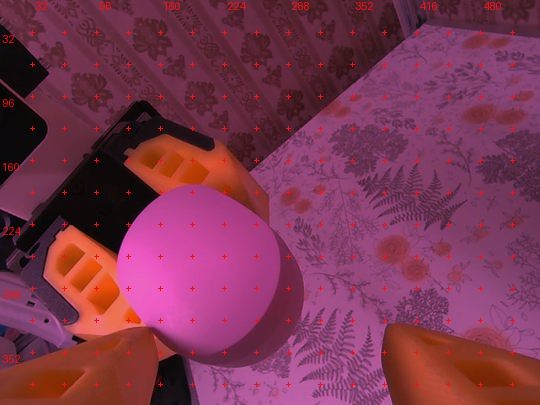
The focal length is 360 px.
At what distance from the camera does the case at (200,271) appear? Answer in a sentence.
It's about 91mm away.
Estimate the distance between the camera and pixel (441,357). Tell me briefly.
Around 71mm.
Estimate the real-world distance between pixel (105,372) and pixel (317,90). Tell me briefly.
779mm
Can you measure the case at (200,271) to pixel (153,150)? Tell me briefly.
Around 81mm.
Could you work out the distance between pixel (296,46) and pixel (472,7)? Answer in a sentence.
The distance is about 324mm.
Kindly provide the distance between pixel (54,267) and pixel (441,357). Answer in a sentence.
I'd say 129mm.
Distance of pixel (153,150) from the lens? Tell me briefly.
About 154mm.
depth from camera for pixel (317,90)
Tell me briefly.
About 781mm.
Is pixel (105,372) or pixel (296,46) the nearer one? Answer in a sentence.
Pixel (105,372) sits closer.
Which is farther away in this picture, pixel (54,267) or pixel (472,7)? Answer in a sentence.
Pixel (472,7) is the farther one.
